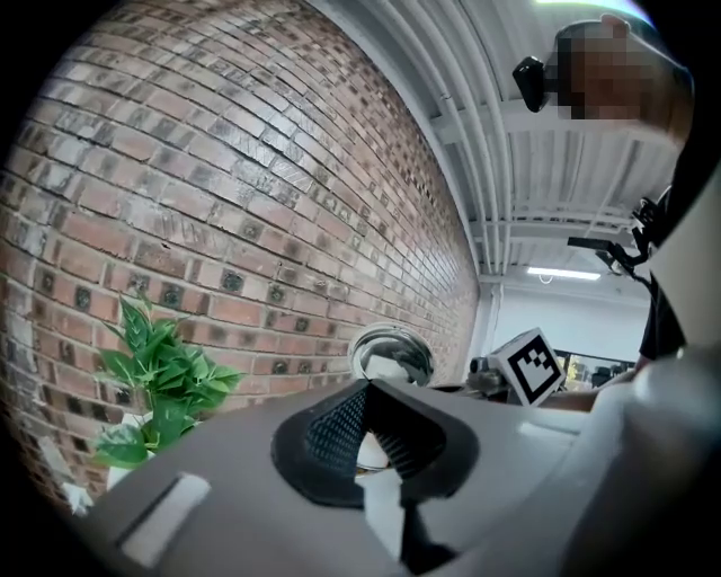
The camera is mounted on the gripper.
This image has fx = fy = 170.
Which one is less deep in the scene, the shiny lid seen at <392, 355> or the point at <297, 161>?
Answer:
shiny lid seen at <392, 355>
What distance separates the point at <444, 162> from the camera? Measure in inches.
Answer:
43.2
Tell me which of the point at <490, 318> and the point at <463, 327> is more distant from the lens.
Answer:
point at <490, 318>
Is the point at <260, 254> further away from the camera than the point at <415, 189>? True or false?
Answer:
False.
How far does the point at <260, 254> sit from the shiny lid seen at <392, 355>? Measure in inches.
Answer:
13.5
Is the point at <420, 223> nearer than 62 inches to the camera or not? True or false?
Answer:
True.
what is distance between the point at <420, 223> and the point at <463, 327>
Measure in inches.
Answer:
80.3
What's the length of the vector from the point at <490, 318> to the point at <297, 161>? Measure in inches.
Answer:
157.9
